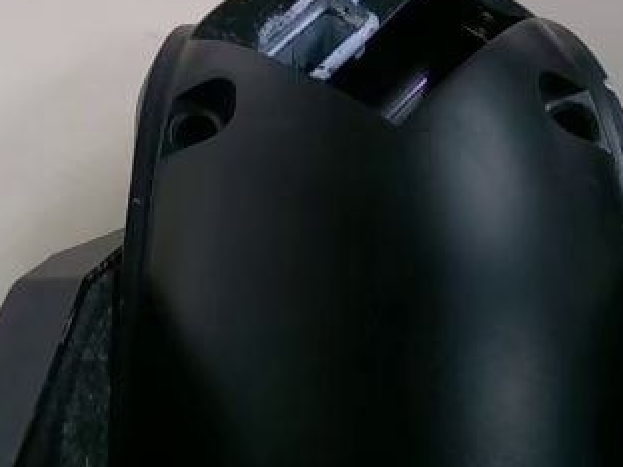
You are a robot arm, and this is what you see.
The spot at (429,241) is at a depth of 3 inches.
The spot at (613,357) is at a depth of 3 inches.
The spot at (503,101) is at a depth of 3 inches.
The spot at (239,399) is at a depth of 3 inches.
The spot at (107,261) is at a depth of 3 inches.
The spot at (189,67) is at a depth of 4 inches.
